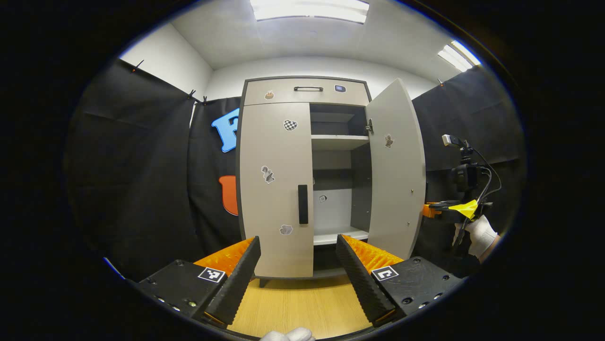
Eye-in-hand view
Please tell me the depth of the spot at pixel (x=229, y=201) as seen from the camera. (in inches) Approximately 34.2 inches.
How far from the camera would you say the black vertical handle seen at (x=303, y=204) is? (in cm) Looks like 46.9 centimetres.
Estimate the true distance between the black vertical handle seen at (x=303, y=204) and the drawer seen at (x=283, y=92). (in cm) Roughly 46.3 centimetres in a straight line.
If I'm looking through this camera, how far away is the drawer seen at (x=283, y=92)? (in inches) Its depth is about 19.4 inches.
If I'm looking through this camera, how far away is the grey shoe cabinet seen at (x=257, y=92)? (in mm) 486 millimetres, roughly.
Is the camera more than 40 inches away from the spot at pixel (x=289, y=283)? No.
